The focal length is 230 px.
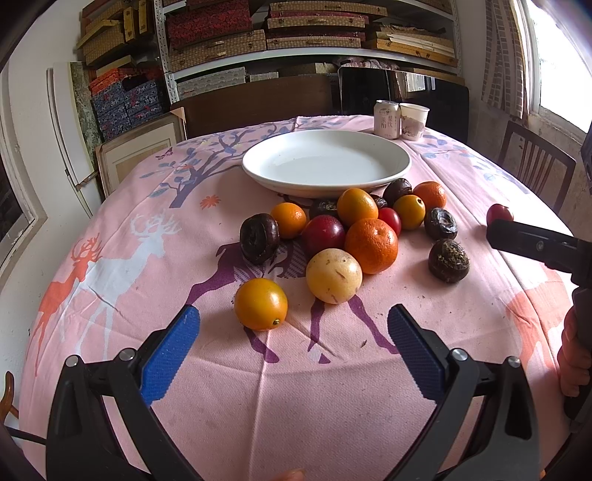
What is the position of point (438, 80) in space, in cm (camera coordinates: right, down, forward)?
(88.3, -99.1, 89.9)

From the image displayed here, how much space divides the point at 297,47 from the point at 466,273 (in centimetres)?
129.7

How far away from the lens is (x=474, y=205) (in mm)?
245

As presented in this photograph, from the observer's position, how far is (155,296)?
189 mm

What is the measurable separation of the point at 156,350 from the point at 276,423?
86 millimetres

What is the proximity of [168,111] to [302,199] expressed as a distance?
1.266 metres

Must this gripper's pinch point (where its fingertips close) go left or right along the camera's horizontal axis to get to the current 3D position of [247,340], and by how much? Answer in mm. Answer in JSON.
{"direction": "left", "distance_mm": 33}

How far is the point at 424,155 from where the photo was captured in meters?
0.369

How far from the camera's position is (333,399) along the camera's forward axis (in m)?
0.113

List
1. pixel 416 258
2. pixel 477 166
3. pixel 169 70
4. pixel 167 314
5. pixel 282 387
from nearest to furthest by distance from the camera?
pixel 282 387 < pixel 167 314 < pixel 416 258 < pixel 477 166 < pixel 169 70

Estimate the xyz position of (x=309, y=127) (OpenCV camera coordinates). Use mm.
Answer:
(43, -304, 541)

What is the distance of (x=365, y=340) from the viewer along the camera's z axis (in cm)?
14.2

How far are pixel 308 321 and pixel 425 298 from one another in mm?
97

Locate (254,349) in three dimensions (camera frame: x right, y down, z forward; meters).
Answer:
(-0.027, 0.074, 0.146)

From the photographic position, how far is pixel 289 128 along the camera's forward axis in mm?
539

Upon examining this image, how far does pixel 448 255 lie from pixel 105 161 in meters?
1.588

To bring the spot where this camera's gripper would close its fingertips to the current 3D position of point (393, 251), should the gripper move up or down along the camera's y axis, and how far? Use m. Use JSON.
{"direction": "up", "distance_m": 0.028}

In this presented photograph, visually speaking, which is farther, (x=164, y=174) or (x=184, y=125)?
(x=184, y=125)

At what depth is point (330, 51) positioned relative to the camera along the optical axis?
91.2 cm

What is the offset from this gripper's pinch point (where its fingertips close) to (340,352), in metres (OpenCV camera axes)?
(0.032, 0.038, 0.008)

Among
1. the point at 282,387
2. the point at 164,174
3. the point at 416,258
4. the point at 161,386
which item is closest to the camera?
the point at 161,386

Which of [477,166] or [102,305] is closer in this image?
[102,305]

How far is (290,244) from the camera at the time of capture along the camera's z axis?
0.226 m

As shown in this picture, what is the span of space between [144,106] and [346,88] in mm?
1174

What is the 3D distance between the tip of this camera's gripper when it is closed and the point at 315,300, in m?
0.048

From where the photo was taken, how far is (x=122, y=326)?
0.527 feet

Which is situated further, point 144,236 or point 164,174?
point 164,174
